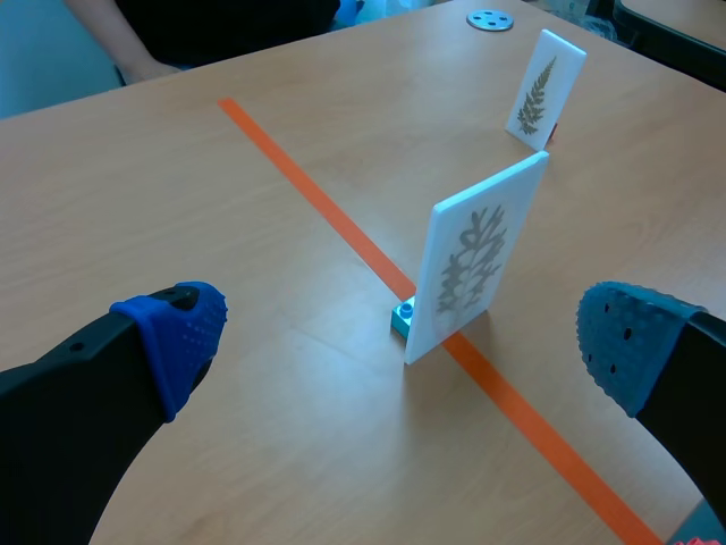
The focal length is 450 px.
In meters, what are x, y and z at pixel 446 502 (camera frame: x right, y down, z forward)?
(0.049, 0.137, 0.276)

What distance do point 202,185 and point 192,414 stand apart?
0.789 ft

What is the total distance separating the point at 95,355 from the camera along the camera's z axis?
0.073m

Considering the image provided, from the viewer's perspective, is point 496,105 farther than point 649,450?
Yes

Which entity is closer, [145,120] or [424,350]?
[424,350]

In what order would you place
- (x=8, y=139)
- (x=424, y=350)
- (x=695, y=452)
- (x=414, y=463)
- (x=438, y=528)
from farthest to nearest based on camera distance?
1. (x=8, y=139)
2. (x=424, y=350)
3. (x=414, y=463)
4. (x=438, y=528)
5. (x=695, y=452)

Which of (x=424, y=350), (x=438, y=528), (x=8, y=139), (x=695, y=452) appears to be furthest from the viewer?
(x=8, y=139)

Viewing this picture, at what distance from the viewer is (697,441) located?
0.268ft

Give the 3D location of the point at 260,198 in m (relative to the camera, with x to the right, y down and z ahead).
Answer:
(-0.105, -0.082, 0.438)

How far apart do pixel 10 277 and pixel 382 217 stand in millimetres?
322

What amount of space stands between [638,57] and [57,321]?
825 millimetres

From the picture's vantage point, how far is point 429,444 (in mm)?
297

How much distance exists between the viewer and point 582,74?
2.077 feet

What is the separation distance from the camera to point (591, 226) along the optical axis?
43.8 centimetres

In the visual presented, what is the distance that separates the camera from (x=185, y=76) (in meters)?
0.575

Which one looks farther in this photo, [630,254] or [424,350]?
[630,254]

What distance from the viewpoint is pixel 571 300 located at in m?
0.380

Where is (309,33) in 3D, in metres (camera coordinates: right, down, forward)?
(-0.113, -0.482, 0.859)

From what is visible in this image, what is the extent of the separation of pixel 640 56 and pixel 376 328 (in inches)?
25.67

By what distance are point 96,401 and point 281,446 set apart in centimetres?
23.6

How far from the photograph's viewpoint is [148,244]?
0.394 meters

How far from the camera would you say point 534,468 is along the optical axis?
29.1cm
